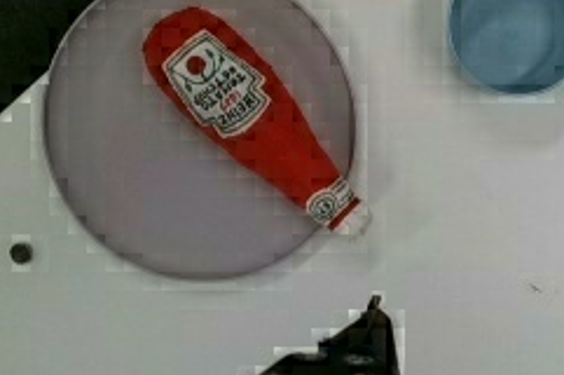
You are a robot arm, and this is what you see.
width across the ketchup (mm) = 64
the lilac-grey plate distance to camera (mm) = 575
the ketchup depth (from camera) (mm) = 537
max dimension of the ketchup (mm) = 221
